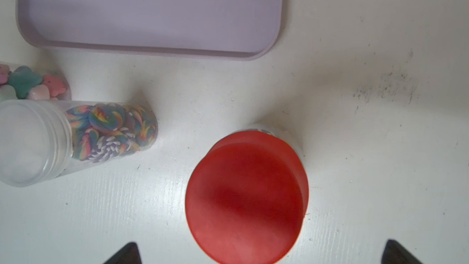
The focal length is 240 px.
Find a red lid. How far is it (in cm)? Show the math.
Location: (247, 201)
Edges: (190, 178), (303, 221)
Apparent size = sqrt((303 - 190)^2 + (221 - 178)^2) = 121 px
Physical size: about 6.6 cm
Depth = focal length * physical size / apparent size = 240 * 6.6 / 121 = 13.1 cm
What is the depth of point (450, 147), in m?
0.228
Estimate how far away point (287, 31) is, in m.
0.244
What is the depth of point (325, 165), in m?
0.245
